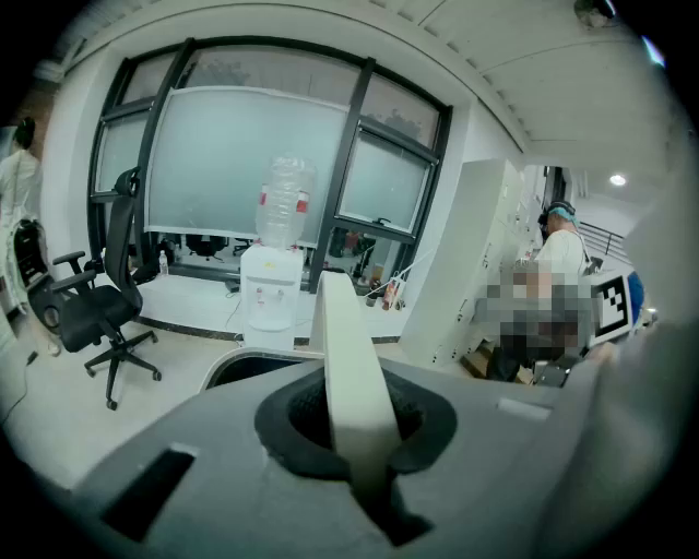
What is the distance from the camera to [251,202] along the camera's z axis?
3.704 feet

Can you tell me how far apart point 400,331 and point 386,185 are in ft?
4.771

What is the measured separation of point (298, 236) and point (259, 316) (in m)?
0.494

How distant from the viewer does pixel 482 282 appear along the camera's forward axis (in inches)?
42.38

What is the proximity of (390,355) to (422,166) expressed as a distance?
6.249ft

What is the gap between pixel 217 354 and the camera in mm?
980

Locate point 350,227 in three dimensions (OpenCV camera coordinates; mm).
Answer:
(0, -420, 1375)

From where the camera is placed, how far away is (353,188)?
1310 millimetres

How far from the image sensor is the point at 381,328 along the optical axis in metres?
1.549

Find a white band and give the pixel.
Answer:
[351, 371]

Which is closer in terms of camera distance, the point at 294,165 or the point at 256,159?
the point at 294,165

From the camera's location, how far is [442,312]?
4.046 feet

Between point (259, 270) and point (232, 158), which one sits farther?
point (232, 158)

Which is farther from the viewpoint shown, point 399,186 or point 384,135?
point 399,186

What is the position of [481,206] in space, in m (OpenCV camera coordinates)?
(0.985, -0.524, 0.989)

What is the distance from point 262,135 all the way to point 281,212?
0.904m

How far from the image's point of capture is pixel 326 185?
1233 mm

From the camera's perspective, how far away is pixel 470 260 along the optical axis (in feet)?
3.487
